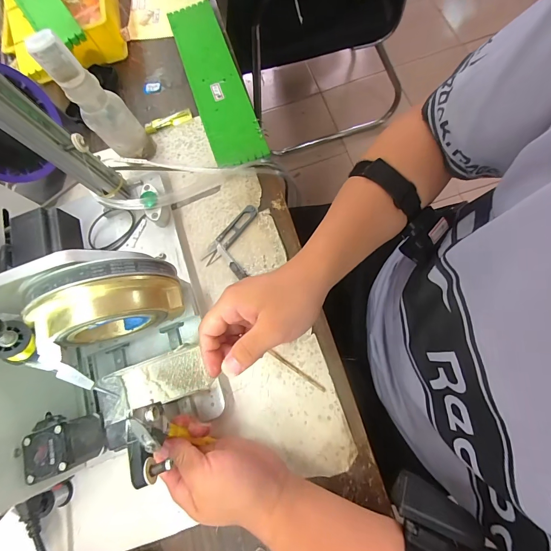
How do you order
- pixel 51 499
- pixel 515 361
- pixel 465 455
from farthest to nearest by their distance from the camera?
pixel 51 499 > pixel 465 455 > pixel 515 361

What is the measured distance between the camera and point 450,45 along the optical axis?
1.17 meters

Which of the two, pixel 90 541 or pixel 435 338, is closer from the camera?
pixel 435 338

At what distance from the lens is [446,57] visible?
3.870 feet

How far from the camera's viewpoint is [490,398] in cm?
27.6

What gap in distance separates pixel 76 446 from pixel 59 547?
174 mm

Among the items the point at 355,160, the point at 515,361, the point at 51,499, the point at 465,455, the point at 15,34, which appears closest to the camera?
the point at 515,361

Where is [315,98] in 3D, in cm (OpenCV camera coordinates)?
(15.9, -70.9, 120.6)

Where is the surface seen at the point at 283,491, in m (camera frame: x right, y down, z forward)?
(0.007, 0.189, 0.300)

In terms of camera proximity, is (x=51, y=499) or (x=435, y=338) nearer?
(x=435, y=338)

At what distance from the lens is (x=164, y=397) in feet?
1.25

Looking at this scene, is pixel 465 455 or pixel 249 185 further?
pixel 249 185

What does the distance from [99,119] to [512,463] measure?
55.1 cm

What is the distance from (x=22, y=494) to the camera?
0.987 ft

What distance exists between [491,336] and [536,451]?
3.18 inches

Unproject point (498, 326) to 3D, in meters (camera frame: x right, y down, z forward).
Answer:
(0.177, 0.039, 0.258)

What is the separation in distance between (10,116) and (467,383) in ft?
1.55

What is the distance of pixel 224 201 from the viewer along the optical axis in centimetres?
45.7

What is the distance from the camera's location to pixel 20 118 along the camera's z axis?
0.915 ft

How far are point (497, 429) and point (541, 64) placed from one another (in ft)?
0.92

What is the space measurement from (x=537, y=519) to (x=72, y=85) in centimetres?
58.4

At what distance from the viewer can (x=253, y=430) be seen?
1.281 ft

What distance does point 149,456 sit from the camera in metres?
0.28
